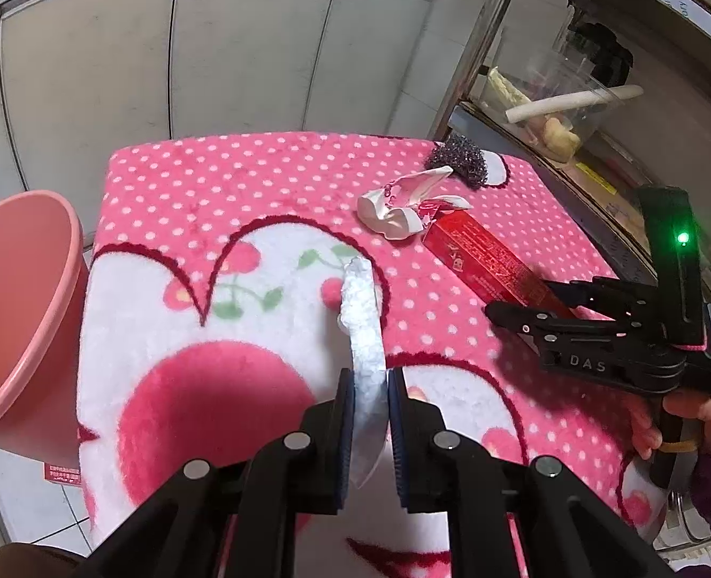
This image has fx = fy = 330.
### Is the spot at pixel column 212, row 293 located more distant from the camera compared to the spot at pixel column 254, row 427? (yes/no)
Yes

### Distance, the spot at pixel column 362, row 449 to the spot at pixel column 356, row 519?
Approximately 0.048 m.

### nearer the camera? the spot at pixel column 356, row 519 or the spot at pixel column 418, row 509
Should be the spot at pixel column 418, row 509.

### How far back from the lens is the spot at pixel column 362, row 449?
Depth: 0.114 m.

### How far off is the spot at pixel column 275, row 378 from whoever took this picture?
Depth: 0.163 m.

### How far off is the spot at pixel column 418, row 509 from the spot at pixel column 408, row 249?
That's roughly 0.204 m.

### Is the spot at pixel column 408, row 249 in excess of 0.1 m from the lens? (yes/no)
Yes

